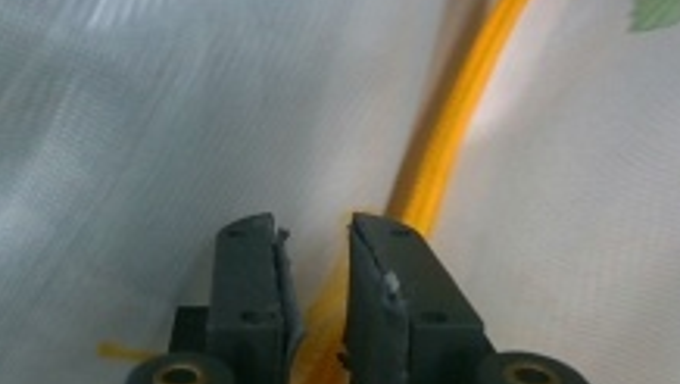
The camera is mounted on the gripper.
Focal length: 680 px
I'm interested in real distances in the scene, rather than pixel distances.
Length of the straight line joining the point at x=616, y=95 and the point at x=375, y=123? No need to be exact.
Approximately 0.05 meters.
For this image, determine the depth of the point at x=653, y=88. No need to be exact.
Maybe 0.14 meters.
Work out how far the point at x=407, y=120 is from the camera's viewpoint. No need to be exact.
Estimated at 0.12 meters.
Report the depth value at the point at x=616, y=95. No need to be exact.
About 0.14 meters from the camera.
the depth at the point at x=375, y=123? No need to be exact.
I'd say 0.12 meters.
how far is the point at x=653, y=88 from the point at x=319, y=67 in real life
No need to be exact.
~0.07 meters
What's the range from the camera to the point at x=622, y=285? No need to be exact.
I'd say 0.13 meters.
